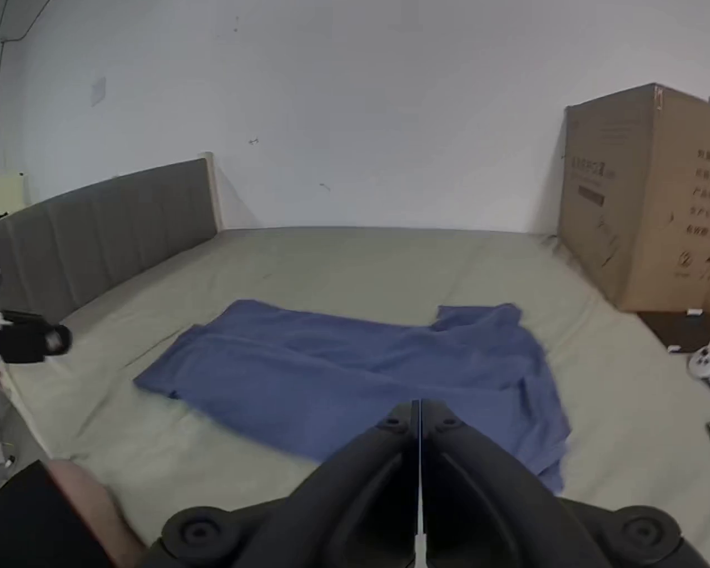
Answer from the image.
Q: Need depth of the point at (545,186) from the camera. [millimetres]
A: Roughly 984 millimetres.
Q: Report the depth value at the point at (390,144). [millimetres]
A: Depth: 1117 millimetres.
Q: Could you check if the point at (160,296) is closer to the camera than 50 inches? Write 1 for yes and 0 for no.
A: 1
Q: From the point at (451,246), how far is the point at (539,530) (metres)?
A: About 0.979 metres, straight-line.
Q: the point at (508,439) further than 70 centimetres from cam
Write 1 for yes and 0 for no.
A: 0
